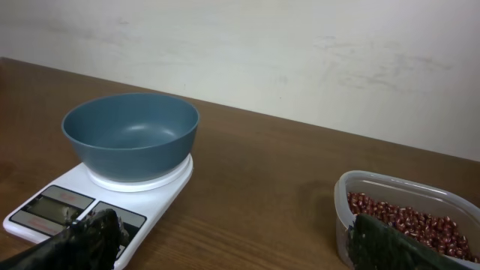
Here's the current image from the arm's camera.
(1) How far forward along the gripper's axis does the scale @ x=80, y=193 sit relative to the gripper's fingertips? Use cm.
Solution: 17.1
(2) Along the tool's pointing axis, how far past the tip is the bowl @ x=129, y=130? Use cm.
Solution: 28.7
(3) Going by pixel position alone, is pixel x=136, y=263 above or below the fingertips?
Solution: below
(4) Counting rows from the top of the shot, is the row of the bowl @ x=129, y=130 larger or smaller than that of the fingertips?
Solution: smaller
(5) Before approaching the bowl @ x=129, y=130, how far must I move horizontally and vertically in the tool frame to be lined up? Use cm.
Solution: 17.8 to the left, 8.7 down
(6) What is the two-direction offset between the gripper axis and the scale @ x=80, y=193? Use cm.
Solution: 19.8 to the left, 12.2 down
